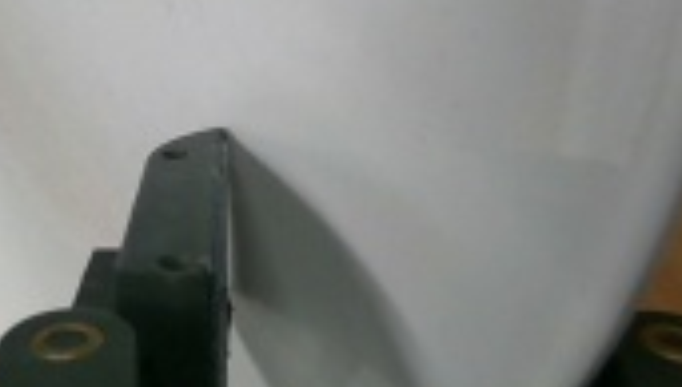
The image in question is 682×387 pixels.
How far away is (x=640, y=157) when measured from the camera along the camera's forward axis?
0.068 m

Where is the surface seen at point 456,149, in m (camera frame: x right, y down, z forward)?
(0.010, -0.004, 0.081)

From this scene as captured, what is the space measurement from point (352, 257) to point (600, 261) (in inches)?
1.08

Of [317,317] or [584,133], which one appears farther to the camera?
[317,317]

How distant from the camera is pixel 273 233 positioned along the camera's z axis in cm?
9.7

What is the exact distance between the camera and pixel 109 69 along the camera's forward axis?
13.1 centimetres

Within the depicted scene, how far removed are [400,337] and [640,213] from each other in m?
0.028

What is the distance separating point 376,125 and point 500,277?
2.0cm

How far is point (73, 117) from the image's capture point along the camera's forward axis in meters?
0.141

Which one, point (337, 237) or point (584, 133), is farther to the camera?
point (337, 237)

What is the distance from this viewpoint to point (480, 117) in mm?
79

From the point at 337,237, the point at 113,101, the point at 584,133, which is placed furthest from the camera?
the point at 113,101

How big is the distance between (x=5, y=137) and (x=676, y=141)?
12.7 centimetres

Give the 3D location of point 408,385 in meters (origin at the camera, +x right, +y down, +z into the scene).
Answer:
(0.006, 0.018, 0.086)

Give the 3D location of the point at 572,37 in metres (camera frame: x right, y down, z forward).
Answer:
(0.018, -0.013, 0.071)

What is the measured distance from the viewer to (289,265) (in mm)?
96

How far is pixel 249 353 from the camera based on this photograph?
0.320 feet

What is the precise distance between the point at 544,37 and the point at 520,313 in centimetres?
2.4

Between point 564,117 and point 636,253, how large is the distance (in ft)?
0.040

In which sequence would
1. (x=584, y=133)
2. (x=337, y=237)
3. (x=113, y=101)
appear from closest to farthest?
1. (x=584, y=133)
2. (x=337, y=237)
3. (x=113, y=101)

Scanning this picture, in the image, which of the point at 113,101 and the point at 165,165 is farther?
the point at 113,101

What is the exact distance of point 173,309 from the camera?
73mm

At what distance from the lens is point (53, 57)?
0.469 feet
